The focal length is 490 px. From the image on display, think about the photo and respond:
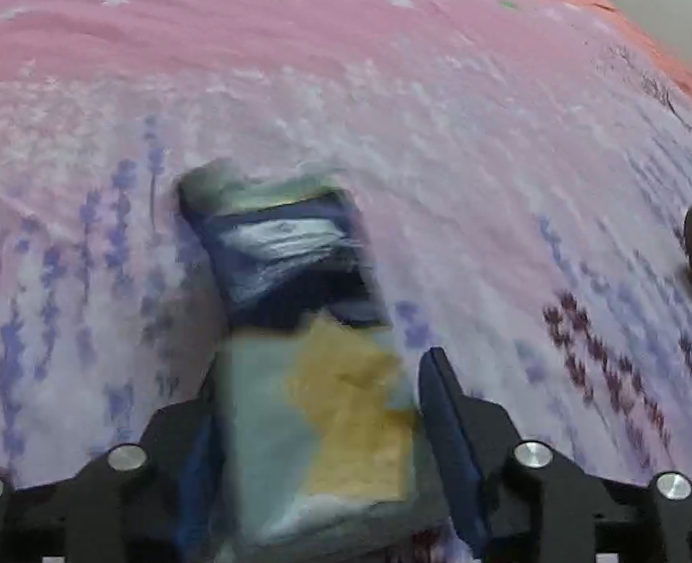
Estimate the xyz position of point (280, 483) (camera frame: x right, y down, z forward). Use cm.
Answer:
(-1.3, 4.0, 9.1)

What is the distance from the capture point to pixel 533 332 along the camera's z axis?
160 millimetres

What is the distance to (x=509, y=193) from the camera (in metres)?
0.199

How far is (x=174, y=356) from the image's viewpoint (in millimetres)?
133

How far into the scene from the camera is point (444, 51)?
26.4cm

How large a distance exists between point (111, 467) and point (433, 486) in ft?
0.214

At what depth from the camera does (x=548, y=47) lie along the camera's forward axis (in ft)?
1.000

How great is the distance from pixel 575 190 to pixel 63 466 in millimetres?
229

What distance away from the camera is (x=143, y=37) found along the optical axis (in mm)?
223

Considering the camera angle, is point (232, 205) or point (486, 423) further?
point (232, 205)

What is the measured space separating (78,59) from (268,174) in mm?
132

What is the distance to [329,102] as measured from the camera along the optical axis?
8.36 inches

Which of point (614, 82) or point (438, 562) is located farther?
point (614, 82)

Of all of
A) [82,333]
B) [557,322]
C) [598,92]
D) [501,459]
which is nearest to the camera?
[501,459]

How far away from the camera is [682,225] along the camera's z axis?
0.217 m

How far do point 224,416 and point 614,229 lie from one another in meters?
0.187

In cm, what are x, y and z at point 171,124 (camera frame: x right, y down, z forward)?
(-7.3, -6.5, 18.7)

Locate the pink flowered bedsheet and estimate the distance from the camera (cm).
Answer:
(16, 174), 15.8 cm
